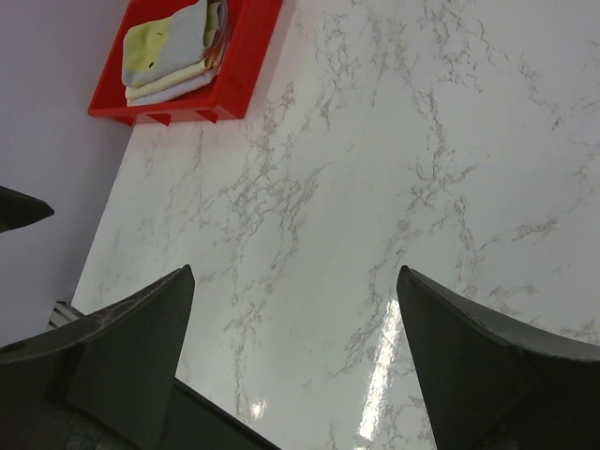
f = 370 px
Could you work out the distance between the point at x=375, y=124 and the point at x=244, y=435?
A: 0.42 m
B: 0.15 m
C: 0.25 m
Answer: A
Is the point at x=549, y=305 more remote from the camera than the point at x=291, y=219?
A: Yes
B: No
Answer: B
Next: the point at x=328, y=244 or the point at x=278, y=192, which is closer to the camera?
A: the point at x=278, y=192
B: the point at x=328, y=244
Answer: B
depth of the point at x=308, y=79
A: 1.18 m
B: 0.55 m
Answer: B
